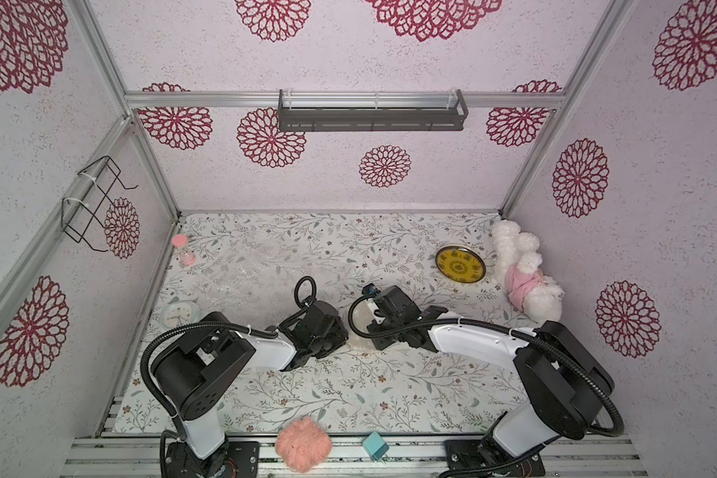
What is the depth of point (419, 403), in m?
0.833
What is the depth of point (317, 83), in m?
0.929
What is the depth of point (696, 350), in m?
0.647
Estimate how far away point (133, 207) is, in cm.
102.3
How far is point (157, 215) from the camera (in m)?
1.179
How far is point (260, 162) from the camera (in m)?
1.131
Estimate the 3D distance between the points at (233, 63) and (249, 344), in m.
0.721
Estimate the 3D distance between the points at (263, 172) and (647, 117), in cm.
97.7
